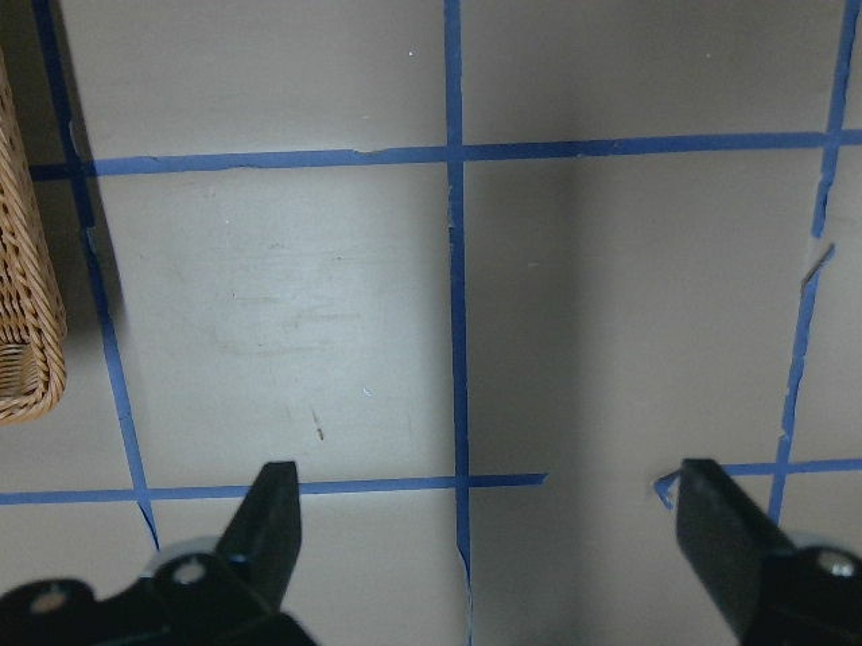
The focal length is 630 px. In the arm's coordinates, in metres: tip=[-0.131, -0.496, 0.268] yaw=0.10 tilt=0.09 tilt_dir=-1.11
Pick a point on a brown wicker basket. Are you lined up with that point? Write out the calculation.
Brown wicker basket: pixel (31, 306)
Going straight down, the gripper lands at: (454, 261)
Gap right in the image ≈ -0.247 m
Gap up in the image ≈ -0.008 m
Image right, in the arm's axes = (cos(yaw), sin(yaw)) = (cos(0.10), sin(0.10)) = (0.995, 0.100)
Image up, in the arm's axes = (-sin(yaw), cos(yaw)) = (-0.100, 0.995)
Move = gap right × image right + gap up × image up = -0.247 × (0.995, 0.100) + (-0.008) × (-0.100, 0.995) = (-0.245, -0.033) m
New position = tip + move = (-0.131, -0.496) + (-0.245, -0.033) = (-0.376, -0.529) m
Length of the move = √((-0.245)² + (-0.033)²) = 0.247 m
Lined up (within 0.02 m)? 0.247 ≥ 0.02, so no
